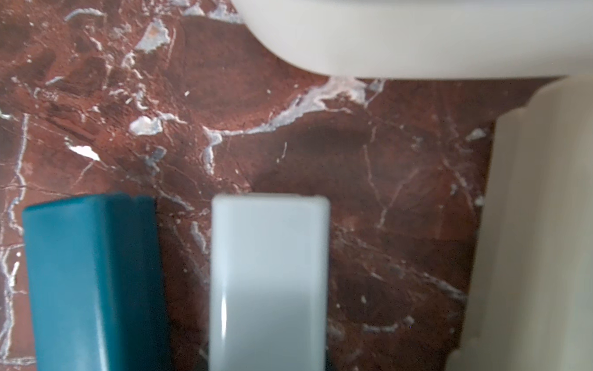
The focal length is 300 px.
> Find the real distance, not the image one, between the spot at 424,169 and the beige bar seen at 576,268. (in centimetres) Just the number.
4.4
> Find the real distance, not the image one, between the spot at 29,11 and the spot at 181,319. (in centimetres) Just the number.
13.3
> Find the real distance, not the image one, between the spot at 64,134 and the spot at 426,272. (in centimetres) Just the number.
14.1
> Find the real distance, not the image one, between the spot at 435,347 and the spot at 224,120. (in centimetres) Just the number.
9.7
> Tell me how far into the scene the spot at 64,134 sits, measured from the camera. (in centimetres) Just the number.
10.8
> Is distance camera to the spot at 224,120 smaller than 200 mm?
Yes.
